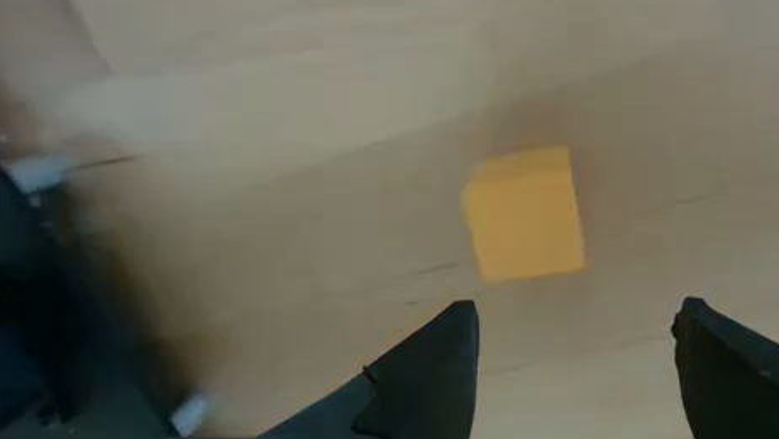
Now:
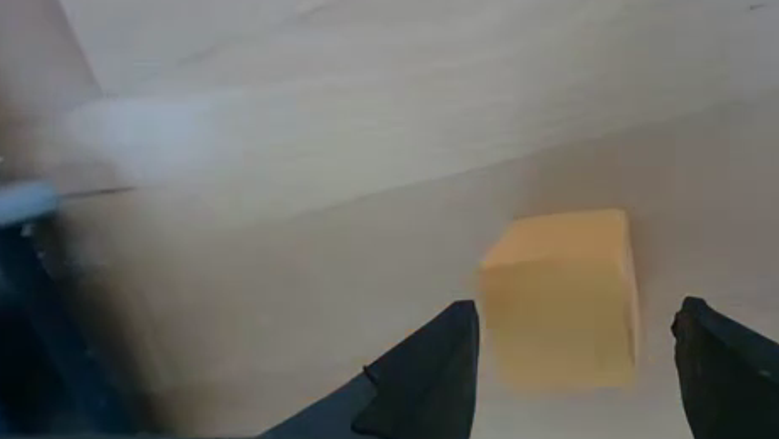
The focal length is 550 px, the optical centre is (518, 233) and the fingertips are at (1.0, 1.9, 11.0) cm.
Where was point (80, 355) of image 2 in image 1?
[95, 312]
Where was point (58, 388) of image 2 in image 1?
[82, 338]
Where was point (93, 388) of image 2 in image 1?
[107, 343]
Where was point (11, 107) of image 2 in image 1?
[13, 91]
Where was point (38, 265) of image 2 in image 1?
[44, 234]
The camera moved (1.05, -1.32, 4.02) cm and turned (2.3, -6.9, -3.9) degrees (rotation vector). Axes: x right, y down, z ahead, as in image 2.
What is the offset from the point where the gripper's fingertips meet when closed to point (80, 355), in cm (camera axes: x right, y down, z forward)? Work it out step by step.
In image 1: (95, 312)
Lens distortion: small
Without the rotation = (95, 312) rotated by (-2.3, 6.9, 3.9) degrees = (185, 303)
Parallax in x = 185 - 80 = 105 px
Pixels from centre = 185 - 518 = -333 px
Depth = (focal length * move right - pixels from centre * move ahead) / parallax = (550 * 1.05 - (-333) * 4.02) / 105 = (577.5 - (-1338.66)) / 105 = 1916.16 / 105 = 18.2 cm
Right of the camera ~ -14.7 cm
Down from the camera ~ 4.1 cm
From the fingertips = (right, down, depth) - fingertips = (-14.7, 4.1, 18.2) - (1.0, 1.9, 11.0) = (-15.7, 2.2, 7.2) cm
Between the fingers? no
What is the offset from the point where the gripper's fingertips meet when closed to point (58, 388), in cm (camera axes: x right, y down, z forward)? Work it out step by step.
In image 1: (82, 338)
Lens distortion: small
Without the rotation = (82, 338) rotated by (-2.3, 6.9, 3.9) degrees = (172, 326)
Parallax in x = 172 - 58 = 114 px
Pixels from centre = 172 - 518 = -346 px
Depth = (focal length * move right - pixels from centre * move ahead) / parallax = (550 * 1.05 - (-346) * 4.02) / 114 = (577.5 - (-1390.92)) / 114 = 1968.42 / 114 = 17.3 cm
Right of the camera ~ -14.7 cm
Down from the camera ~ 5.0 cm
From the fingertips = (right, down, depth) - fingertips = (-14.7, 5.0, 17.3) - (1.0, 1.9, 11.0) = (-15.7, 3.1, 6.3) cm
Between the fingers? no
